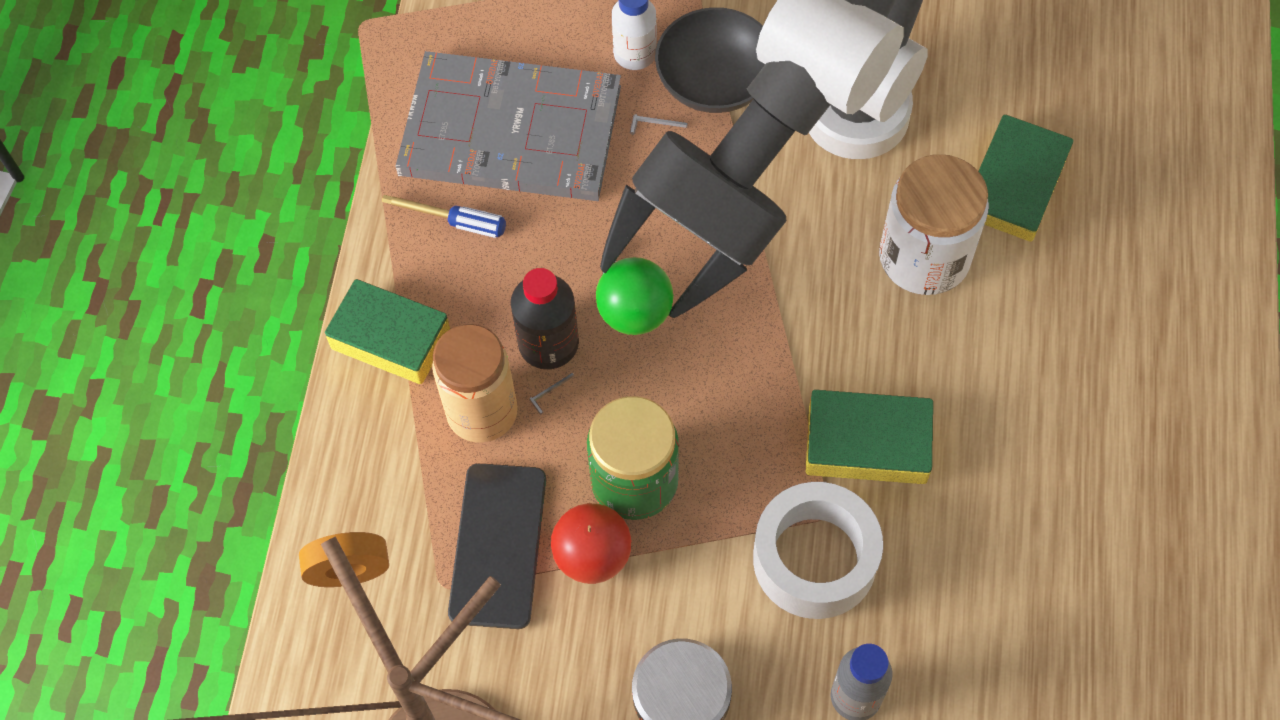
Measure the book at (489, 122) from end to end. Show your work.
Real span ~ 20.5 cm
Opposite edges: (409, 112), (610, 138)
Apparent span = sqrt((610 - 409)**2 + (138 - 112)**2) = 203 px
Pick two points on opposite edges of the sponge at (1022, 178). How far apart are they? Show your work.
Real span ~ 7.2 cm
Opposite edges: (982, 162), (1052, 191)
Apparent span = sqrt((1052 - 982)**2 + (191 - 162)**2) = 76 px
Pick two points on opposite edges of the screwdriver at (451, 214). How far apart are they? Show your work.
Real span ~ 12.8 cm
Opposite edges: (382, 197), (504, 228)
Apparent span = sqrt((504 - 382)**2 + (228 - 197)**2) = 126 px
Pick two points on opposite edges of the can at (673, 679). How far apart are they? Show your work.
Real span ~ 8.2 cm
Opposite edges: (633, 679), (730, 679)
Apparent span = 730 - 633 = 97 px
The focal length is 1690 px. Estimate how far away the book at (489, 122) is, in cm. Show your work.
Distance = focal length * real span / apparent span = 1690 * 20.5 / 203 = 170.7 cm
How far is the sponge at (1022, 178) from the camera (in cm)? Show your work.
Distance = focal length * real span / apparent span = 1690 * 7.2 / 76 = 160.1 cm
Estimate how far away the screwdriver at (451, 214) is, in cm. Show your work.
Distance = focal length * real span / apparent span = 1690 * 12.8 / 126 = 171.7 cm
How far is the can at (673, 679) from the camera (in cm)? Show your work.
Distance = focal length * real span / apparent span = 1690 * 8.2 / 97 = 142.9 cm
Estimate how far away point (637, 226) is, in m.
1.43
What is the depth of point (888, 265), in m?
1.62
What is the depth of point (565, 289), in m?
1.53
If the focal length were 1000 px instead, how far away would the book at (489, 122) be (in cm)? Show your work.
Distance = focal length * real span / apparent span = 1000 * 20.5 / 203 = 101.0 cm
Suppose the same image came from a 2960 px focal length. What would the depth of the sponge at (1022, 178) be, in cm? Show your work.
Distance = focal length * real span / apparent span = 2960 * 7.2 / 76 = 280.4 cm
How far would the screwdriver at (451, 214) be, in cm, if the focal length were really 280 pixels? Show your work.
Distance = focal length * real span / apparent span = 280 * 12.8 / 126 = 28.4 cm
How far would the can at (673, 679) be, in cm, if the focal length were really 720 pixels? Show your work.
Distance = focal length * real span / apparent span = 720 * 8.2 / 97 = 60.9 cm
